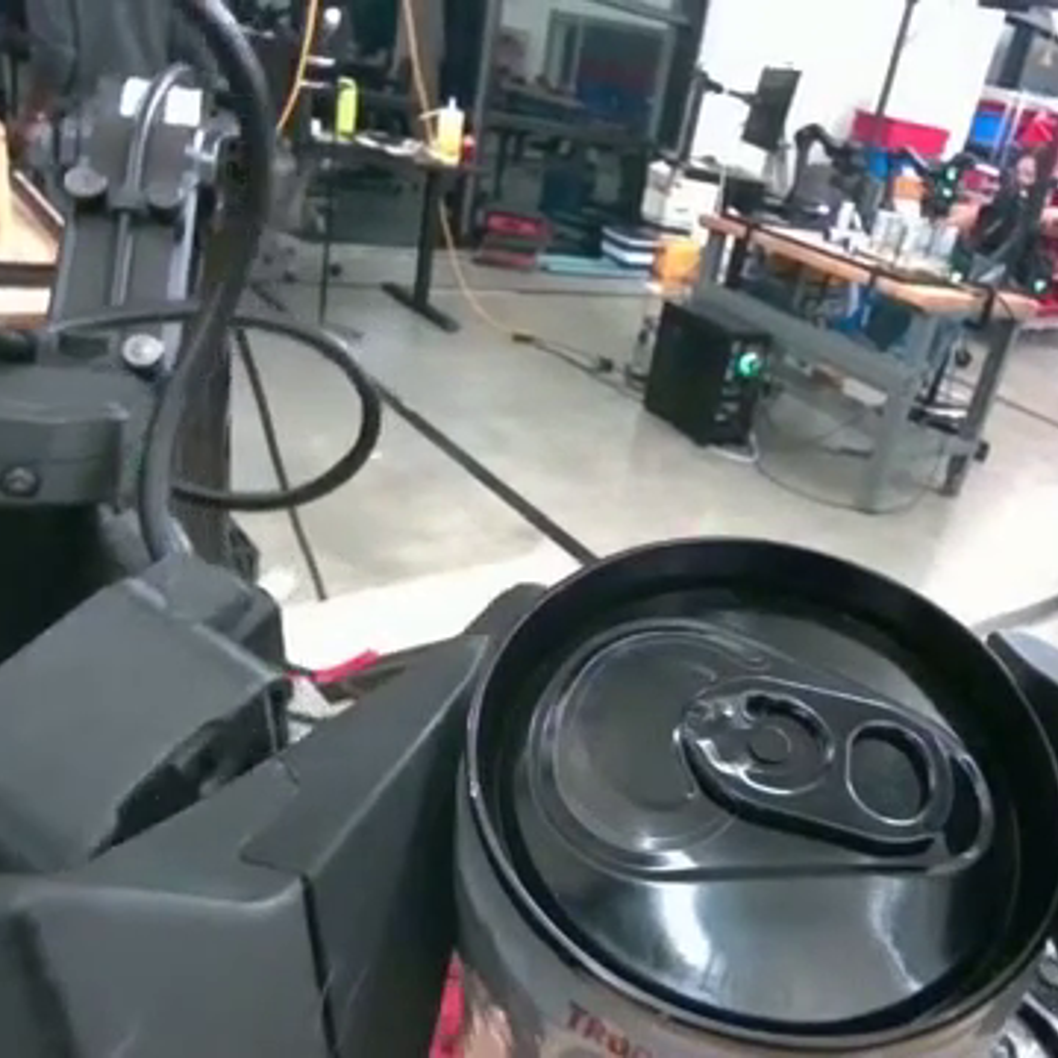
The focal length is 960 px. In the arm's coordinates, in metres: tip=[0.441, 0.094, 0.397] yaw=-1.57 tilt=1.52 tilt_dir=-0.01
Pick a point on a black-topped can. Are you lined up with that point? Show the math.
Black-topped can: pixel (765, 806)
Where the gripper would land, going straight down: (764, 683)
Error right in the picture ≈ -0.003 m
Error up in the picture ≈ -0.026 m
Picture right, in the arm's axes = (cos(yaw), sin(yaw)) = (cos(-1.57), sin(-1.57)) = (0.001, -1.000)
Picture up, in the arm's axes = (-sin(yaw), cos(yaw)) = (1.000, 0.001)
Move = error right * picture right + error up * picture up = -0.003 * (0.001, -1.000) + (-0.026) * (1.000, 0.001) = (-0.026, 0.003) m
Goal = tip + move = (0.441, 0.094) + (-0.026, 0.003) = (0.415, 0.097) m
Length of the move = sqrt((-0.026)^2 + 0.003^2) = 0.026 m
Lined up (within 0.02 m)? 0.026 >= 0.02, so no
